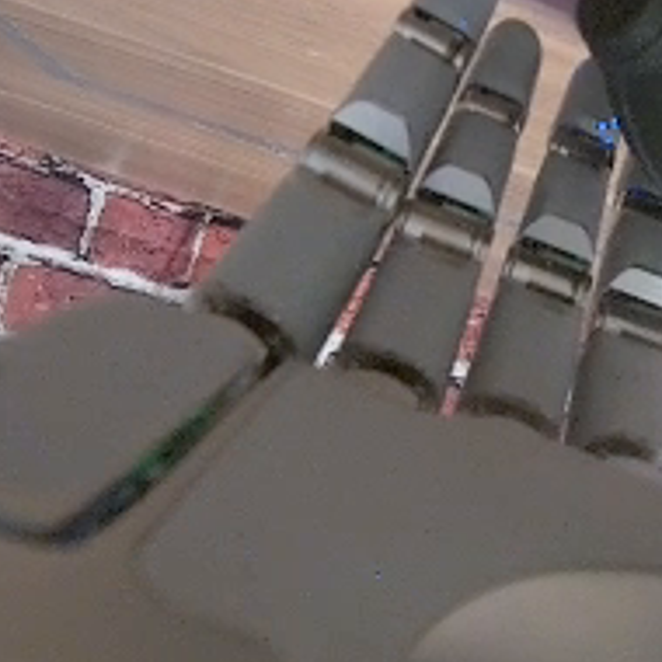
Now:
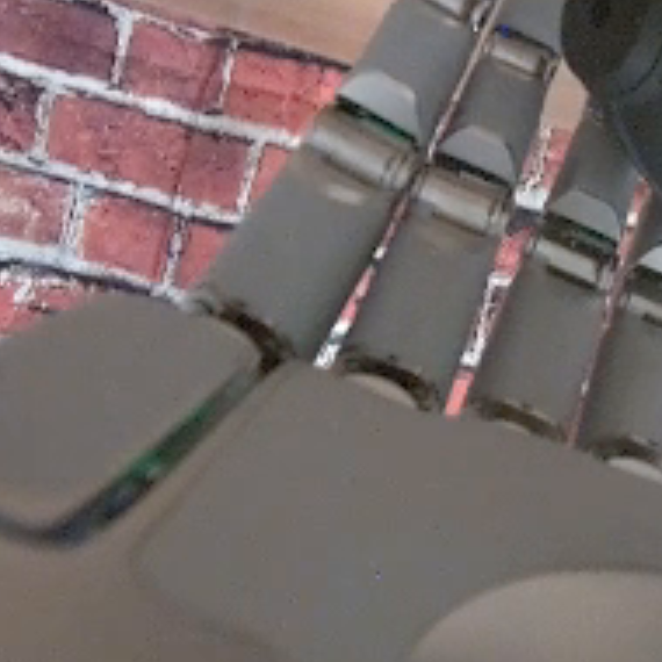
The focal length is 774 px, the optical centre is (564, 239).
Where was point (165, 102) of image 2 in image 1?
[130, 273]
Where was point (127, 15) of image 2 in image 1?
[101, 187]
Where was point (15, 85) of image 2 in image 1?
out of view
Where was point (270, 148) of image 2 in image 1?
hidden
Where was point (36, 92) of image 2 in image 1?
out of view
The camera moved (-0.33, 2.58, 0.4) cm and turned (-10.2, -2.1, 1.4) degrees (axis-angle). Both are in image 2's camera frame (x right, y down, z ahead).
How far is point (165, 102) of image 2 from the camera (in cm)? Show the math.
In image 1: (130, 273)
Lens distortion: small, but non-square pixels can throw off triangulation
Estimated depth ≈ 66.1 cm
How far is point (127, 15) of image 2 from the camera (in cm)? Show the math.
In image 1: (101, 187)
Lens distortion: small, but non-square pixels can throw off triangulation
Estimated depth ≈ 65.5 cm
